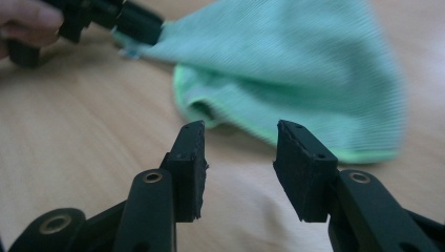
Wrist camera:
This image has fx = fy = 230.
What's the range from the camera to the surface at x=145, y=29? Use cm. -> Approximately 21.6 centimeters
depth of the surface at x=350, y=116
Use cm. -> Approximately 15.9 centimeters
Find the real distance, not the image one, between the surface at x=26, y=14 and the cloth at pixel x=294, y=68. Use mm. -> Approximately 210 millimeters
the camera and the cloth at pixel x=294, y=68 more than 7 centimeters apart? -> Yes
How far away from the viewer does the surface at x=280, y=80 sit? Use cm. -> Approximately 17.0 centimeters
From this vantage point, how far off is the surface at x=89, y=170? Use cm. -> Approximately 15.6 centimeters
